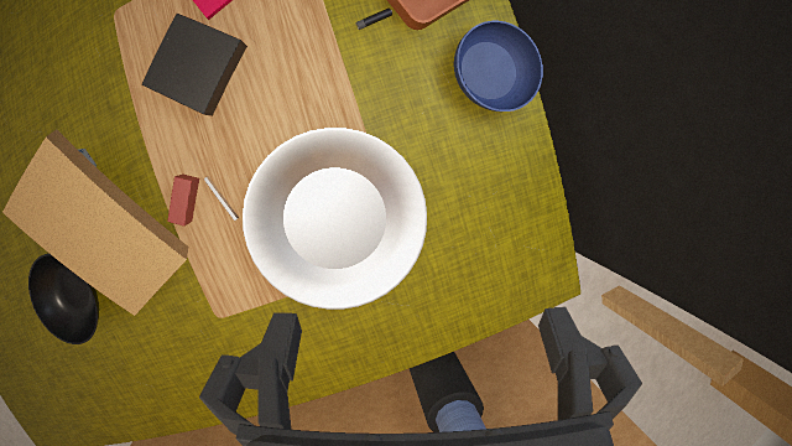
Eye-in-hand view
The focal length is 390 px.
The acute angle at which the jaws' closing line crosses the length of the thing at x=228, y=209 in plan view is 56 degrees.
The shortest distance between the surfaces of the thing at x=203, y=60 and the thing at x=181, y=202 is 76 mm.
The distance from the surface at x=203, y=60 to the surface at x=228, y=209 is 177 mm.
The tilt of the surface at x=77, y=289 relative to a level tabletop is 0 degrees.
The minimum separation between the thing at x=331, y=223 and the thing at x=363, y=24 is 120 mm.
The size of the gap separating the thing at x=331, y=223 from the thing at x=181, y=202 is 66 mm.
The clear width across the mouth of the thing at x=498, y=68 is 104 mm.
